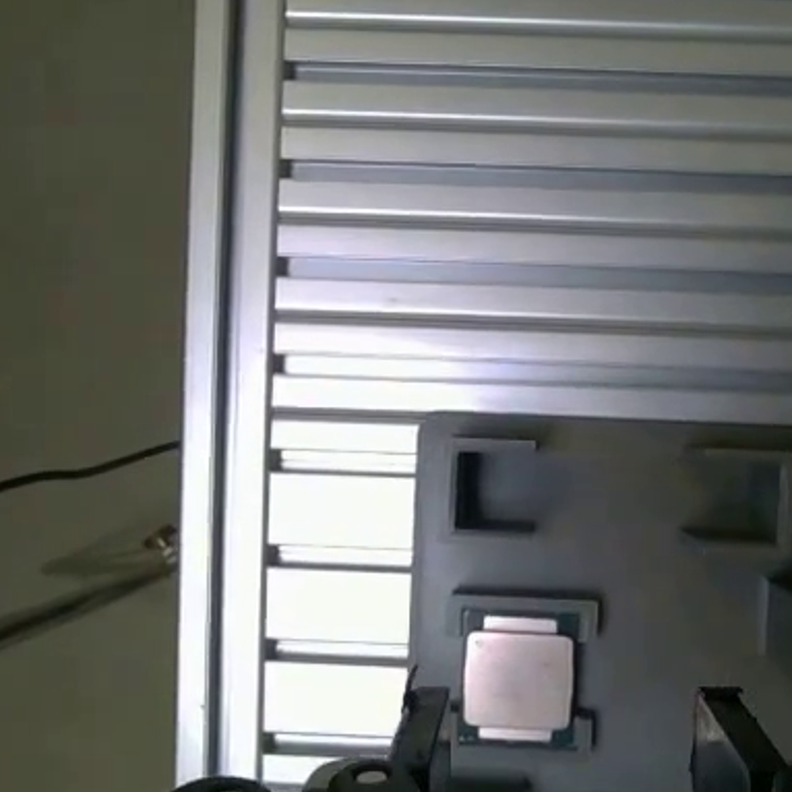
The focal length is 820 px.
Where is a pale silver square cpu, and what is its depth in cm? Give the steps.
Location: (515, 673)
Edges: (464, 686), (571, 686)
Span in pixels = 571 - 464 = 107 px
Real span ≈ 4.2 cm
Depth = focal length · real span / span in pixels = 820 · 4.2 / 107 = 32.2 cm
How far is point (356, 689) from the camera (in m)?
0.341
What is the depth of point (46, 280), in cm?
117.7
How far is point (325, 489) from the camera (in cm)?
33.8
